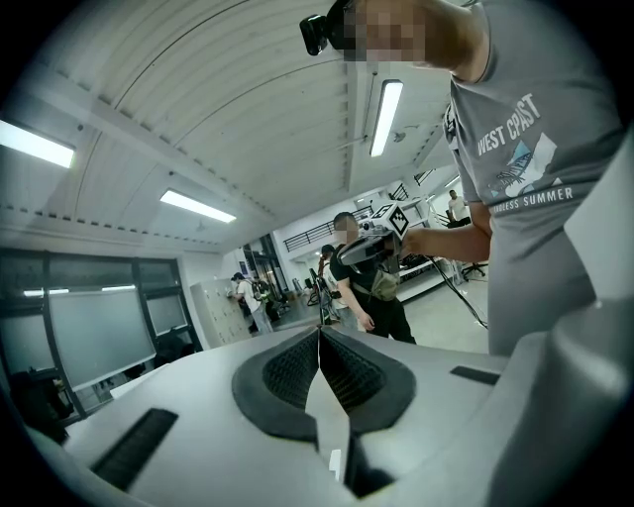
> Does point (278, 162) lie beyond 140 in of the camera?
no
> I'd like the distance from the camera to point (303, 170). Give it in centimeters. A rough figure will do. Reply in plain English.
Point (303, 170) lies at roughly 241 cm from the camera.
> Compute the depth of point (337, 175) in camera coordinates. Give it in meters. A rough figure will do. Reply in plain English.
From the lens, point (337, 175) is about 2.91 m away.
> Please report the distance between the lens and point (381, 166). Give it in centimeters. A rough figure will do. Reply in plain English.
Seen from the camera, point (381, 166) lies at a depth of 300 cm.
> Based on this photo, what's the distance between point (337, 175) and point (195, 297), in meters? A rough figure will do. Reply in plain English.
The vector from point (337, 175) to point (195, 297) has a length of 3.93 m.
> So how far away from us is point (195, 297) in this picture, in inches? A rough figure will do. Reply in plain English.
Point (195, 297) is at a depth of 99 in.
